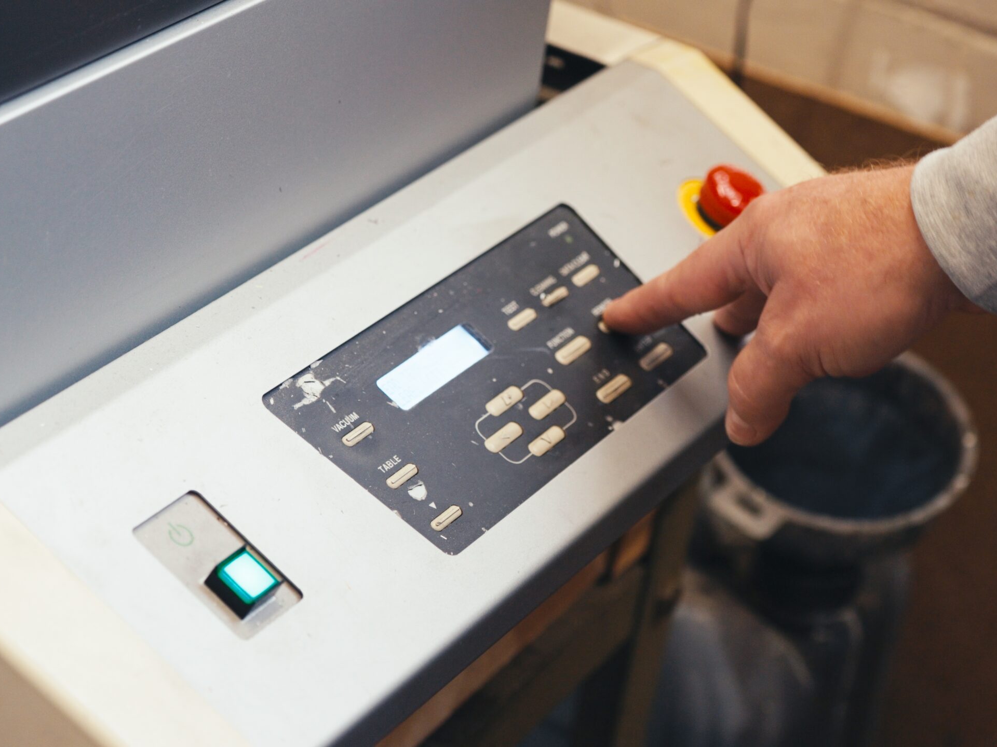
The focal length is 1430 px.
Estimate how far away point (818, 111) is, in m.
1.32
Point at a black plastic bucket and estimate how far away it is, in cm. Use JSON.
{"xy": [849, 468], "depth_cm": 120.2}
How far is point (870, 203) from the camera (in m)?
0.60
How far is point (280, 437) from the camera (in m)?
0.56
